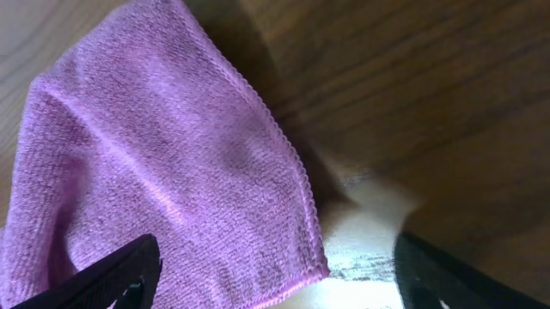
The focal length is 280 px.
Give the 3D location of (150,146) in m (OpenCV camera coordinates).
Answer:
(-0.054, -0.003, 0.124)

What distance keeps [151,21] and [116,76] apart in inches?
1.11

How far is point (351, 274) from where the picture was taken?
10.5 centimetres

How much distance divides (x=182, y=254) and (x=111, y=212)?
42mm

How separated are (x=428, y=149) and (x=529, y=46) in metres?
0.036

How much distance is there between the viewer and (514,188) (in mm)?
78

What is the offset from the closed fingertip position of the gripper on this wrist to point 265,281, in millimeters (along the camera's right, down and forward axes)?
(-2, 18, 21)

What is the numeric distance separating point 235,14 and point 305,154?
6.4 centimetres

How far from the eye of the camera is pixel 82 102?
119mm

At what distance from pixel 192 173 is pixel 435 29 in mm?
103

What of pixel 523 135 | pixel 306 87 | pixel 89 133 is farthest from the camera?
pixel 89 133

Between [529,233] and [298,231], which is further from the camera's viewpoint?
[298,231]

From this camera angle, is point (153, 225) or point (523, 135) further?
point (153, 225)

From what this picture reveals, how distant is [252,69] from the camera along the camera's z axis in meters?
0.113

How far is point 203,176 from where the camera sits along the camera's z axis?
0.398ft

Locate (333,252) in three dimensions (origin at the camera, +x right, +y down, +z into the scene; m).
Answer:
(0.023, 0.038, 0.107)

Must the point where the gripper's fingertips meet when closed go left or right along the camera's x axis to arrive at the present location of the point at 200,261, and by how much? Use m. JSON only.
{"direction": "left", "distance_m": 0.034}

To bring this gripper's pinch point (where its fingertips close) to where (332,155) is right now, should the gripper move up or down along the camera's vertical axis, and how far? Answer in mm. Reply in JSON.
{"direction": "up", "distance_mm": 34}

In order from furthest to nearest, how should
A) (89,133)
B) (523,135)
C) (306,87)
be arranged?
(89,133) → (306,87) → (523,135)

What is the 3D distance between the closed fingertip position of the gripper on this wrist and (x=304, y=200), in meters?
0.022

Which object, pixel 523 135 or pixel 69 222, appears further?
pixel 69 222

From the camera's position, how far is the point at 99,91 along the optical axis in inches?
4.62

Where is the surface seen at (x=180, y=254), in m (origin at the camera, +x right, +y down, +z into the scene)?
(-0.045, 0.049, 0.136)

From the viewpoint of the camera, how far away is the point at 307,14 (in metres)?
0.099

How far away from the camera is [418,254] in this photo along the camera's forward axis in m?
0.080

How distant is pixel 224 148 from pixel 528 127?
0.321 feet

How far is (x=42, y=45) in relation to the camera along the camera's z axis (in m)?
0.187
